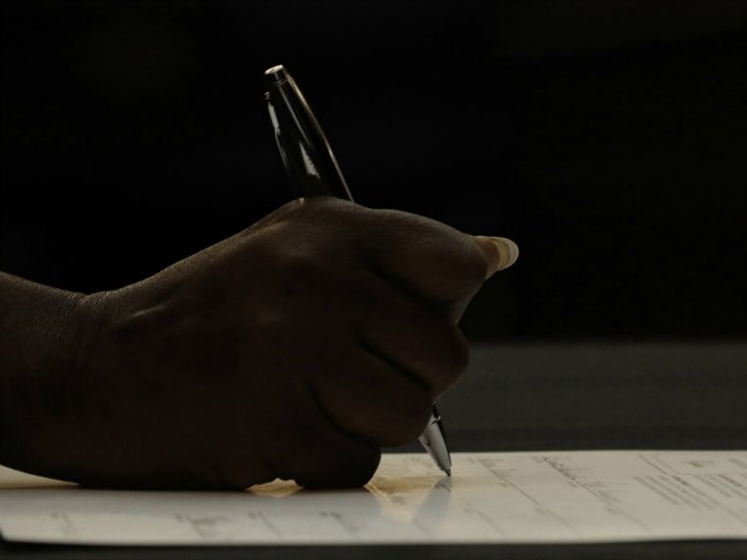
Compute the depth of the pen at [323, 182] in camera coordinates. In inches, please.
25 in
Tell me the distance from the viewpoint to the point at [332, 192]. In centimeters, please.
63 cm
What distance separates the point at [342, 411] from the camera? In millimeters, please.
597 mm
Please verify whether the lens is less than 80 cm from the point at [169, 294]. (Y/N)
Y
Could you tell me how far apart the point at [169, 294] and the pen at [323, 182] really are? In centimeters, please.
6 cm
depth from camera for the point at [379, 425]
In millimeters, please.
598 mm
